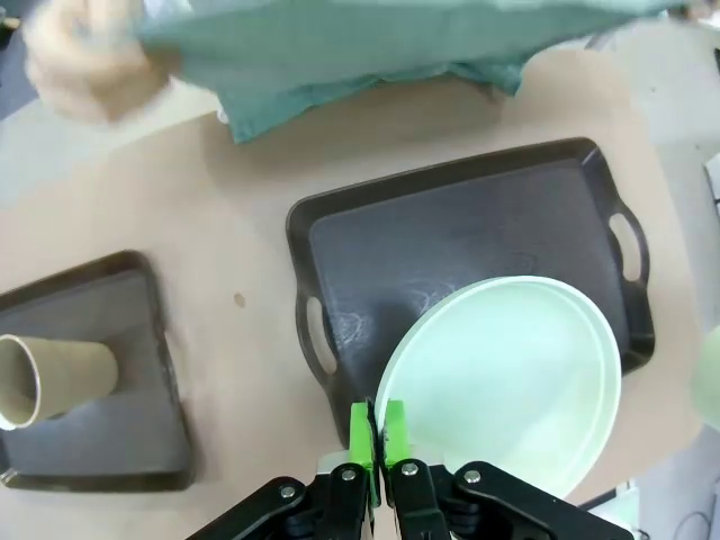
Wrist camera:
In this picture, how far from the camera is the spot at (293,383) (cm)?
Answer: 42.5 cm from the camera.
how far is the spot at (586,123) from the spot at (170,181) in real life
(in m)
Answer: Just about 0.543 m.
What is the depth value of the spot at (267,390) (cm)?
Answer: Estimated at 42.2 cm.
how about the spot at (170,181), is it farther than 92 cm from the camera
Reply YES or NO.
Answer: NO
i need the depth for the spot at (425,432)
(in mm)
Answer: That's 173 mm.
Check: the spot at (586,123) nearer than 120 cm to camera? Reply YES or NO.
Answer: YES
